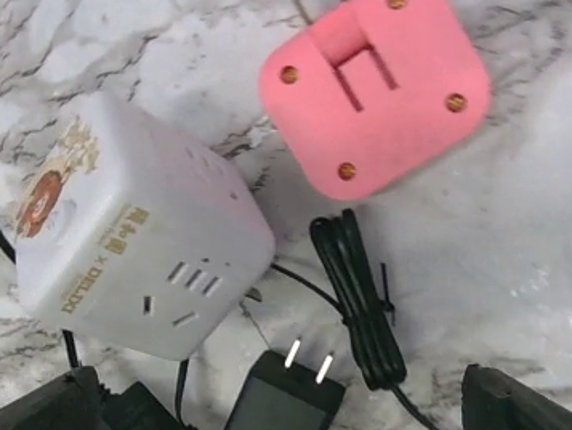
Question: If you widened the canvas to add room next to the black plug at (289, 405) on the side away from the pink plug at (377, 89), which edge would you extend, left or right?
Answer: left

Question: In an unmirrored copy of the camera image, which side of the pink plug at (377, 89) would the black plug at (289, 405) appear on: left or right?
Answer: left

